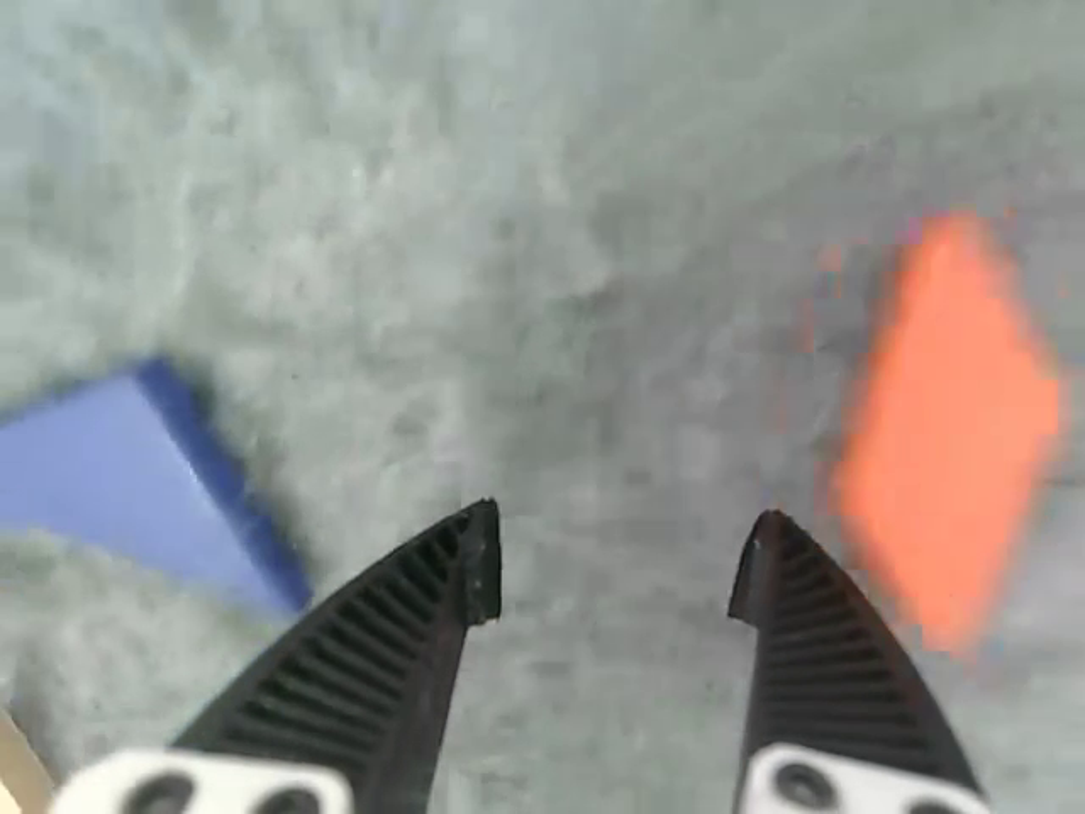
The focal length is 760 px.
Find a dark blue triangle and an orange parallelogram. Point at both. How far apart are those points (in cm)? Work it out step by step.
Dark blue triangle: pixel (134, 485), depth ≈ 12.0 cm
Orange parallelogram: pixel (950, 426), depth ≈ 11.9 cm
Gap across the image ≈ 12.7 cm
Depth gap = 12.0 − 11.9 = 0.1 cm
Straight-line distance = √(gap across the image² + depth gap²) = √(12.7² + 0.1²) = 12.7 cm
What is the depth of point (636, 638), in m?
0.14
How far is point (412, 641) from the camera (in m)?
0.10
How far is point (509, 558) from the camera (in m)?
0.14
